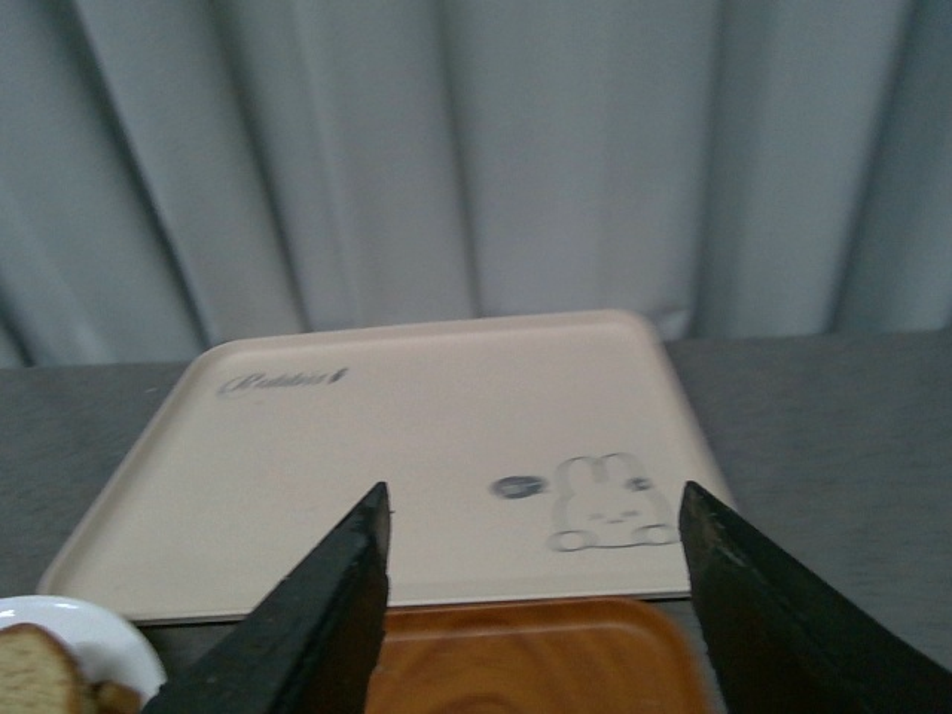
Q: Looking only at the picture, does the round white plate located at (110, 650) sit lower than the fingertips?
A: yes
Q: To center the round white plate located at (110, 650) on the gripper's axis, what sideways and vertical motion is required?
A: left by 6.9 in and down by 7.0 in
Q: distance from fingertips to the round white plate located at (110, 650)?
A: 10.5 in
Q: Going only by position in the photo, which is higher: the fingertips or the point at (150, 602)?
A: the fingertips
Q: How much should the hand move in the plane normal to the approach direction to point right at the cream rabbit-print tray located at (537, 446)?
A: right by 1.2 in and down by 7.0 in
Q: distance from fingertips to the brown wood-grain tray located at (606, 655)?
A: 8.3 in
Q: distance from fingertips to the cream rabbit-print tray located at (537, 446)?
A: 11.8 in
